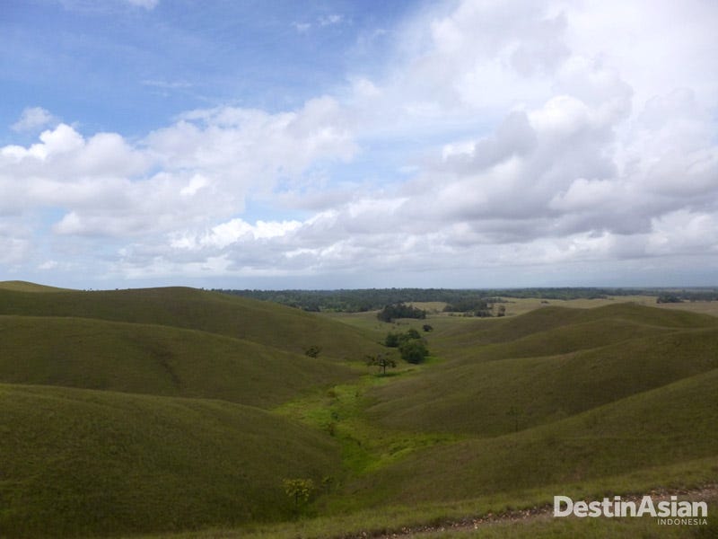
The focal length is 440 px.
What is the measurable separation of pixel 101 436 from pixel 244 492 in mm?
12545

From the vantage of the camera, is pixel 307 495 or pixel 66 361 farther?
pixel 66 361

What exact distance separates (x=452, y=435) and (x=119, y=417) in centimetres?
3432

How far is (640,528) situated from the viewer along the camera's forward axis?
18828 millimetres

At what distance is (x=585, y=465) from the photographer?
102ft

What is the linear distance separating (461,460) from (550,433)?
26.1 feet

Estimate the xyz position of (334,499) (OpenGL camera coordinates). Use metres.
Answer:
(-2.08, -19.37, -37.28)

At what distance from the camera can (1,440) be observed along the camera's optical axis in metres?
32.1

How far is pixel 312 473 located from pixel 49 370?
5751cm

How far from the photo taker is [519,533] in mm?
19547

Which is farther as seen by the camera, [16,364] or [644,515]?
[16,364]

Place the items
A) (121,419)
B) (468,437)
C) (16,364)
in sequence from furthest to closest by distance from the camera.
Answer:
(16,364), (468,437), (121,419)

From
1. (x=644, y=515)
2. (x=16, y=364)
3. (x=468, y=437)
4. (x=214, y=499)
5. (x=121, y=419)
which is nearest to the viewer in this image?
(x=644, y=515)

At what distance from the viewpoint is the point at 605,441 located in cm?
3381

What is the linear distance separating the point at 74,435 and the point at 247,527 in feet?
52.6

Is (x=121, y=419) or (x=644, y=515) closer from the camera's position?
(x=644, y=515)

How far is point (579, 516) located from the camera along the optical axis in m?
21.5

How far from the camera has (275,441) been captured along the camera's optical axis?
47000 millimetres

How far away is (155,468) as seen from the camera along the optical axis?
114ft

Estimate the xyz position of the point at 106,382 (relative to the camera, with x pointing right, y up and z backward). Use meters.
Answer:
(-41.77, -18.62, -73.25)

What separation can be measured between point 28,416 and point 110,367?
4553 centimetres

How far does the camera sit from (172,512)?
1212 inches

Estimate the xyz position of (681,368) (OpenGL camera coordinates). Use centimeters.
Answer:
(3650, -1122, -5012)
